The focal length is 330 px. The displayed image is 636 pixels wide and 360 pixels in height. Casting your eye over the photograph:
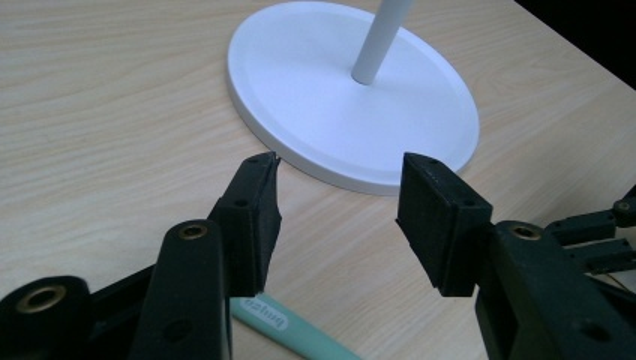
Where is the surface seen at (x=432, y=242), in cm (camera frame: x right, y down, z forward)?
(3.1, 1.7, 8.8)

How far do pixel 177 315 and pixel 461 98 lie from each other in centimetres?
28.9

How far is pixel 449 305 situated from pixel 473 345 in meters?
0.023

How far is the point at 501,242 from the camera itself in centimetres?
7.0

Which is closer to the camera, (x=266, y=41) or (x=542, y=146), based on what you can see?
(x=266, y=41)

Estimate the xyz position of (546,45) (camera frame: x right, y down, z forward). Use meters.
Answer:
(0.307, -0.181, 0.433)

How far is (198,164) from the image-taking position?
0.191 metres

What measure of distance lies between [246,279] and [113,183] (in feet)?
0.417

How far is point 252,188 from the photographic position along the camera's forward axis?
0.088 metres

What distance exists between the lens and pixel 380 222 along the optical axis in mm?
202

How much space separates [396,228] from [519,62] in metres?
0.311

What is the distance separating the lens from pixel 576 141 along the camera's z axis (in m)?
0.318

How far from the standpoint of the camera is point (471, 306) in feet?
0.612

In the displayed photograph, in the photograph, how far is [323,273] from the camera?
6.86 inches

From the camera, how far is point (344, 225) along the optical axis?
19.4cm

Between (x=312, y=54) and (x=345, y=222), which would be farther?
(x=312, y=54)

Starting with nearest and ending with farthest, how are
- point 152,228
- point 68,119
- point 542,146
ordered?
1. point 152,228
2. point 68,119
3. point 542,146

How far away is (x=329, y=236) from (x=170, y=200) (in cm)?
8.9

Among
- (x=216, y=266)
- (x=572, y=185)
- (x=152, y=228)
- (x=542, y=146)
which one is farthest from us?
(x=542, y=146)

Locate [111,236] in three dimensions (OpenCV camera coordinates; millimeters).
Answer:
(-100, 27, 156)

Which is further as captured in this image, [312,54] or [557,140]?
[557,140]

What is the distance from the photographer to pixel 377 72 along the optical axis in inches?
10.72

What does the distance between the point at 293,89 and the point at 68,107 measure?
0.137m
